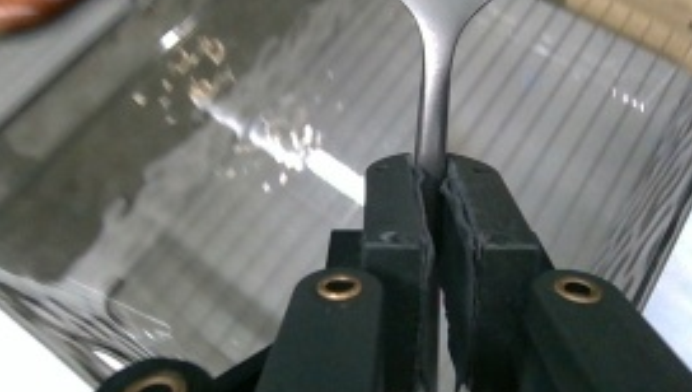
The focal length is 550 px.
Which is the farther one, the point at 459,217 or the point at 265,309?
the point at 265,309

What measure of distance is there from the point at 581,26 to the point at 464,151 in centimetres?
8.9

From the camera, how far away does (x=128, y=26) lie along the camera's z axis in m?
0.179

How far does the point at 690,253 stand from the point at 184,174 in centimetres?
20.3

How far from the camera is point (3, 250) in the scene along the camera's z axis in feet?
0.623

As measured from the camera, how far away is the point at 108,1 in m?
0.278

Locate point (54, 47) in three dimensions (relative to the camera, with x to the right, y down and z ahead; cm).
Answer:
(-14.3, -7.3, 27.2)

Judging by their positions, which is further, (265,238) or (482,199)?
(265,238)

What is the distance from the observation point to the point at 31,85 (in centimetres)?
26.5

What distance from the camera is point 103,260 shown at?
22.6 centimetres

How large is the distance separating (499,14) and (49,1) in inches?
8.73

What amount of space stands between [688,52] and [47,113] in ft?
0.871

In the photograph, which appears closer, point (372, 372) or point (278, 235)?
point (372, 372)

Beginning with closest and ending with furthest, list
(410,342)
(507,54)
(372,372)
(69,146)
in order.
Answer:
(372,372)
(410,342)
(69,146)
(507,54)

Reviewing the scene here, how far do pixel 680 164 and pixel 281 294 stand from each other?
0.487 ft

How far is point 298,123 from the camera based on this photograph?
0.244 m

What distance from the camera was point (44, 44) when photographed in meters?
0.273

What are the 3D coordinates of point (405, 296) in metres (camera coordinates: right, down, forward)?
(0.008, 0.014, 0.078)

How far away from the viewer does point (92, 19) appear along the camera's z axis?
275 mm

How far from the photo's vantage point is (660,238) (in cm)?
14.8

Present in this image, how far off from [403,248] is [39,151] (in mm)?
144

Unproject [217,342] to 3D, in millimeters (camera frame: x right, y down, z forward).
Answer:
(-48, 55, 216)

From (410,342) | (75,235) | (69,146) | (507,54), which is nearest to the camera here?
(410,342)
